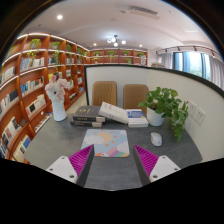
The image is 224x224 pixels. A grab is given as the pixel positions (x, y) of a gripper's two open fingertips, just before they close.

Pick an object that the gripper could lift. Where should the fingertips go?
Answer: [[149, 138], [162, 142]]

